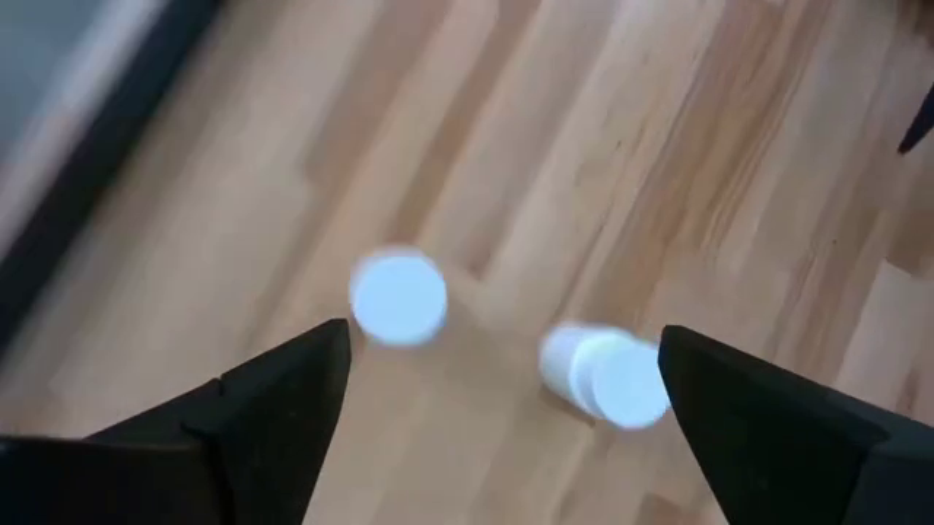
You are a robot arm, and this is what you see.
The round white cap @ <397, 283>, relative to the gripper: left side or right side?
Left
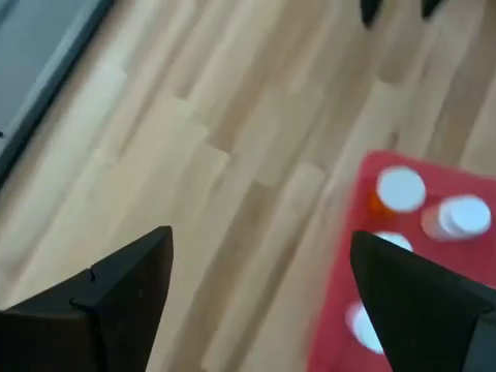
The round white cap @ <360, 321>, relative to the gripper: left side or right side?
Right
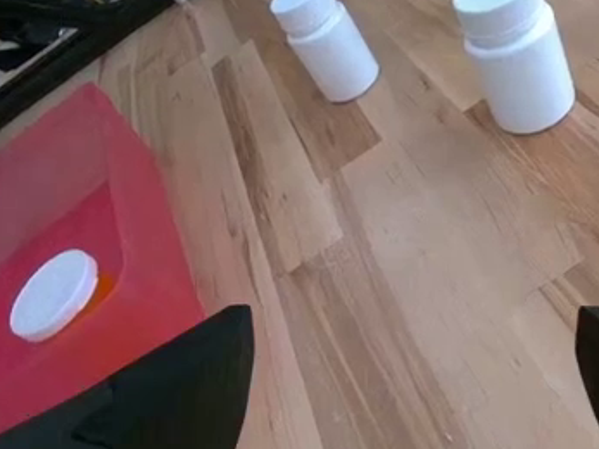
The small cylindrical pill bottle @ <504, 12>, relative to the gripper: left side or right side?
Right
